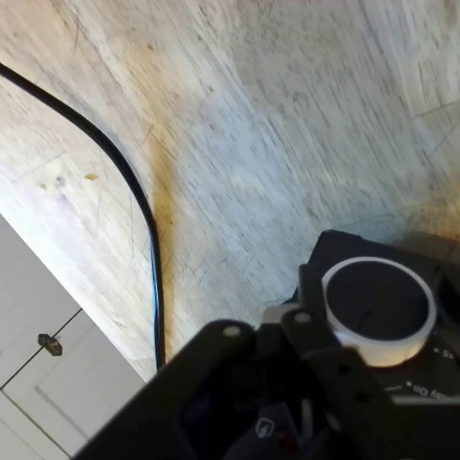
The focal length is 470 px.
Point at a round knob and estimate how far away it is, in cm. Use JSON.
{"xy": [381, 307], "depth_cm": 17.1}
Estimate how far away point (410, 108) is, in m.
0.206
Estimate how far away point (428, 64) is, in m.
0.193
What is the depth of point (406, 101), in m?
0.205
